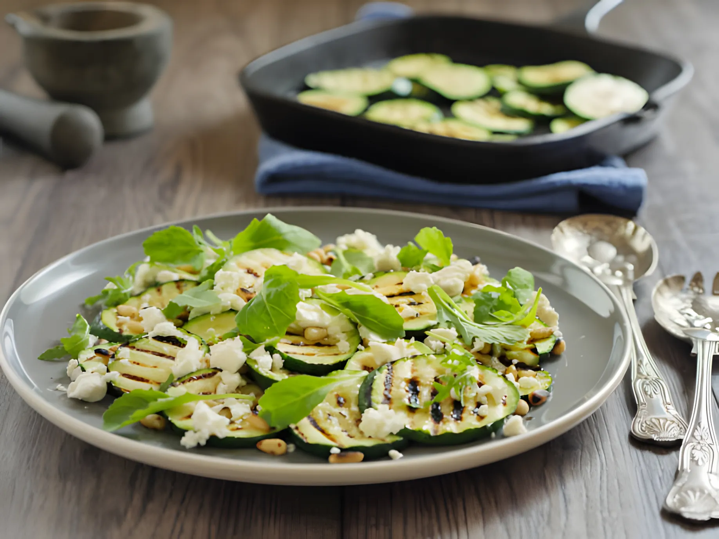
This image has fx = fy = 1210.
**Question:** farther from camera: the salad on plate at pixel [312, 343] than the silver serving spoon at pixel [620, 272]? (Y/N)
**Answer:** N

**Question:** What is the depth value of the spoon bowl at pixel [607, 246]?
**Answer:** 62 cm.

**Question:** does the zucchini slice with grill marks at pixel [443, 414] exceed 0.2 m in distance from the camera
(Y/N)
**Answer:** Y

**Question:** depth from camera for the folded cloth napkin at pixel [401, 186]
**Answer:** It's about 70 cm away.

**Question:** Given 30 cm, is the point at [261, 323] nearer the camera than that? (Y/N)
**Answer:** N

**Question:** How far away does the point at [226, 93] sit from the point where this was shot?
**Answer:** Around 90 cm.

